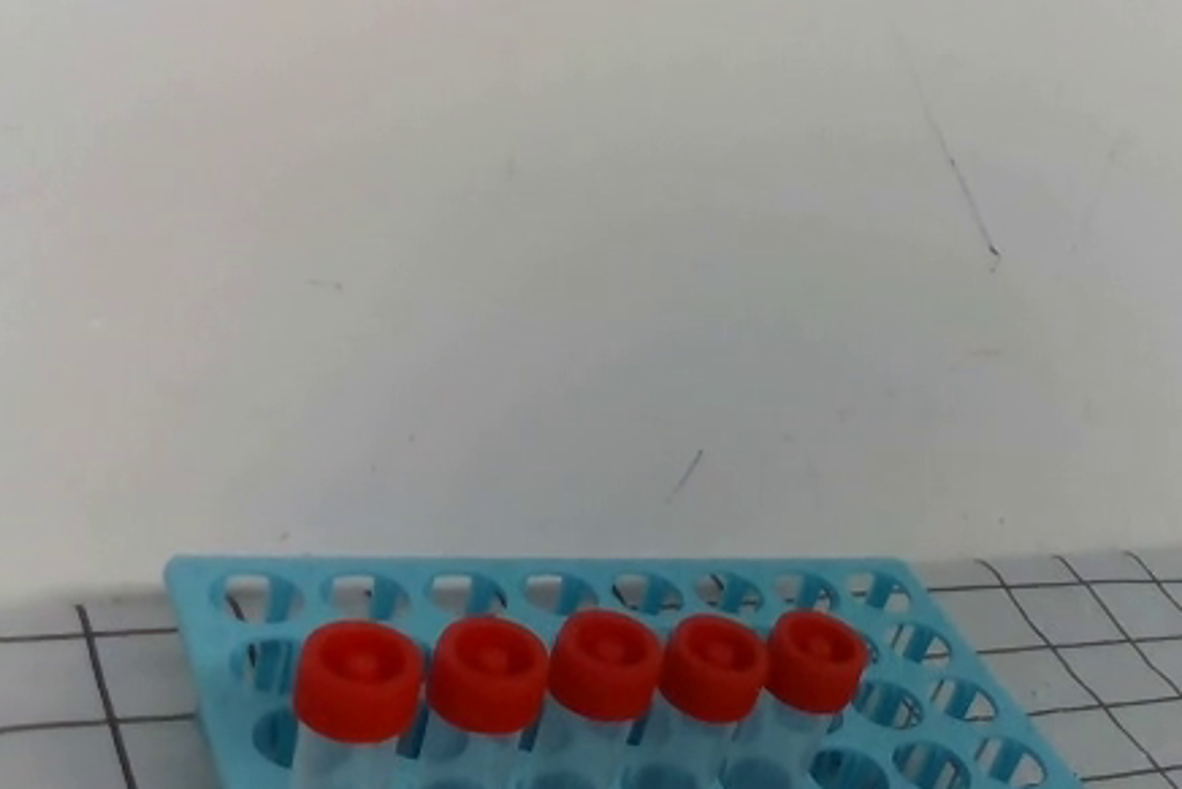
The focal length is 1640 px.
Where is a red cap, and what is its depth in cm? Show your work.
Location: (356, 684)
Endpoints: (299, 673), (418, 690)
Size in the image = √((418 - 299)² + (690 - 673)²) = 120 px
Real size ≈ 2.8 cm
Distance = focal length · real size / size in the image = 1640 · 2.8 / 120 = 38.3 cm
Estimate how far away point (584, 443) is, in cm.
61.6
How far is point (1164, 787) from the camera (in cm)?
66.2
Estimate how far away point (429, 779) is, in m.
0.448
